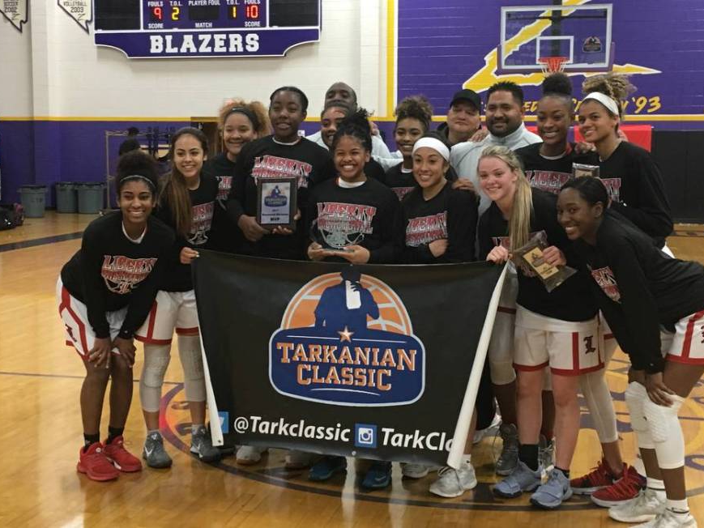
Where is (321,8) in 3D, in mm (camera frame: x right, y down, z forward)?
(-571, -4742, 15406)

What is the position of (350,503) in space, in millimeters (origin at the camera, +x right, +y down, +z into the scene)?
(-7, 1023, 3547)

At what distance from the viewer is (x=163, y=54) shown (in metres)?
16.1

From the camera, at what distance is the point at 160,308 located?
3.95m

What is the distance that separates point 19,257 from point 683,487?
963 cm

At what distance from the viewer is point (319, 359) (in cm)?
365

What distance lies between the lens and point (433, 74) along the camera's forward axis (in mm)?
15109

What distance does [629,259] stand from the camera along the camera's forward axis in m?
3.05

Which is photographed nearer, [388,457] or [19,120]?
[388,457]

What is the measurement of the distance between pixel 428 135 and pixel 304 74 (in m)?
12.1

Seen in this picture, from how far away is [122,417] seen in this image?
3.96m

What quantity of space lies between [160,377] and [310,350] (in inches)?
32.6

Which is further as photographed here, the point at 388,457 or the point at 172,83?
the point at 172,83

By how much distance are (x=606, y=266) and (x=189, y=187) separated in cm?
198

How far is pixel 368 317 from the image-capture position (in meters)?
3.60

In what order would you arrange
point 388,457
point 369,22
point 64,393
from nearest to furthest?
point 388,457, point 64,393, point 369,22

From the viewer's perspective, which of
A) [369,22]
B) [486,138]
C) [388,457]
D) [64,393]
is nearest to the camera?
[388,457]

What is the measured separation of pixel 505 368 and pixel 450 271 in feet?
2.02

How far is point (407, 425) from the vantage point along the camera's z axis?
11.7 ft

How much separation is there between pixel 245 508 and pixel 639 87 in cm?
1305

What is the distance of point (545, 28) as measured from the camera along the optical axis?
1455 centimetres

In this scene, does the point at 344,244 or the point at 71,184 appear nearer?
the point at 344,244

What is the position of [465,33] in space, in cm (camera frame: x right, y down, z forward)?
(205, -417, 1501)
